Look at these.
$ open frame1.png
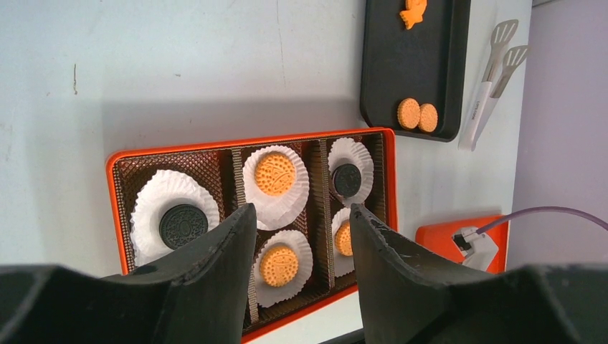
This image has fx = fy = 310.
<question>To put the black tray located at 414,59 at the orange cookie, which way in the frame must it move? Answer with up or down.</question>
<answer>down</answer>
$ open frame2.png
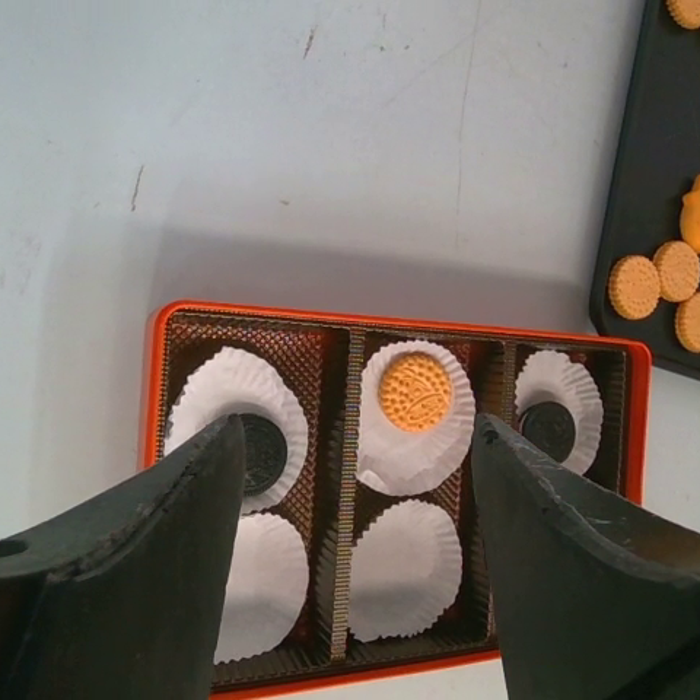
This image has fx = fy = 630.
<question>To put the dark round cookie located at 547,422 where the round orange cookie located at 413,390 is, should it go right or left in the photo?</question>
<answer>left</answer>
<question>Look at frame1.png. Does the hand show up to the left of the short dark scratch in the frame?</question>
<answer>nope</answer>
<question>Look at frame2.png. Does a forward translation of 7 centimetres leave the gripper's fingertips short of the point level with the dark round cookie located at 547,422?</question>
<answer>yep</answer>
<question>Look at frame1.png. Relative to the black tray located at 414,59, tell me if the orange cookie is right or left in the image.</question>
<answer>left</answer>
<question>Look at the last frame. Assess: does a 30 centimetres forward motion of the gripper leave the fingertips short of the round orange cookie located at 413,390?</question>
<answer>nope</answer>
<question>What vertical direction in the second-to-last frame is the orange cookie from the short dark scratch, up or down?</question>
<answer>down</answer>
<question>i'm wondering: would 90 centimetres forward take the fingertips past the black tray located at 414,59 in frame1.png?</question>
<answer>yep</answer>
